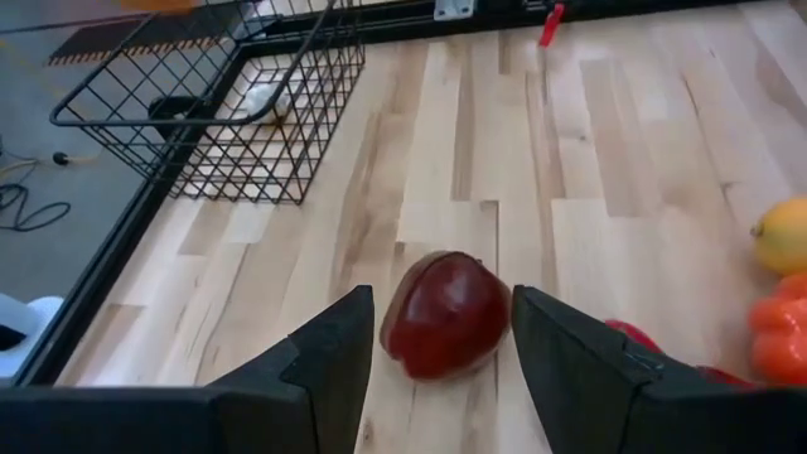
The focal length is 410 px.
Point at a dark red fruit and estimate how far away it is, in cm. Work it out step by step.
Pixel: (447, 319)
Edges: (401, 360), (490, 271)
Span in pixels = √((490 - 401)² + (360 - 271)²) = 126 px
Physical span ≈ 7.6 cm
Depth = focal length × physical span / span in pixels = 410 × 7.6 / 126 = 24.7 cm
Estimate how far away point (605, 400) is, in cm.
6.4
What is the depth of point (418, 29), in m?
0.531
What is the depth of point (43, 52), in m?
2.974
